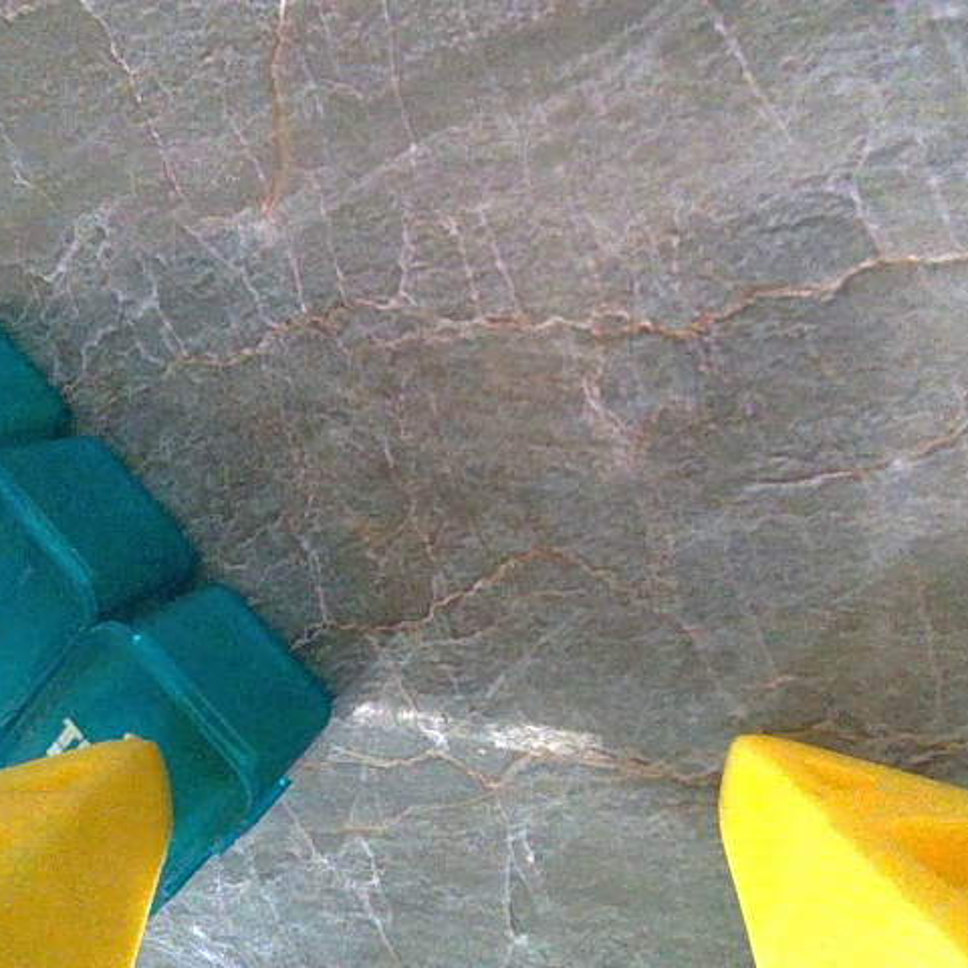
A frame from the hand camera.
Operator: Distance the end effector must still advance to come level with the teal container @ (19, 545)? Reply in plain English.
Robot: The teal container @ (19, 545) lies ahead of the gripper tips, along the gripper axis, by 1.2 cm.
Operator: Homework: given the wrist camera view, must the robot's hand move up or down to point directly at the teal container @ (19, 545)? Reply in plain English.
Robot: Pointing the TCP at the teal container @ (19, 545) means moving it in the image up.
Operator: Lateral shift needed to align the end effector with the teal container @ (19, 545)? Reply in plain English.
Robot: The left/right gap between the gripper fingers and the teal container @ (19, 545) measures 5.1 cm left.
